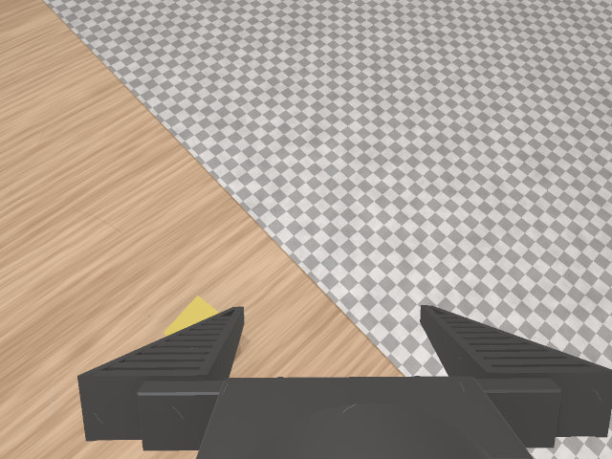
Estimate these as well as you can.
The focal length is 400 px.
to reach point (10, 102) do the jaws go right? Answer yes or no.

No

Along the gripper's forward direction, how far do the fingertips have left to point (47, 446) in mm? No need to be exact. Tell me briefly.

Around 54 mm to go.

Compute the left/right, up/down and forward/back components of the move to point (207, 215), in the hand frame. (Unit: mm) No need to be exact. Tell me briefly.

You'd move 89 mm to the left, 16 mm up and 156 mm forward.

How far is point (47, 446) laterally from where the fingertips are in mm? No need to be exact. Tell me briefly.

Just about 166 mm to the left.

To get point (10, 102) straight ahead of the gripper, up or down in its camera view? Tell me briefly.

Up, in its own frame.

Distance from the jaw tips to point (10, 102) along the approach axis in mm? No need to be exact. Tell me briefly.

About 217 mm, forward only.

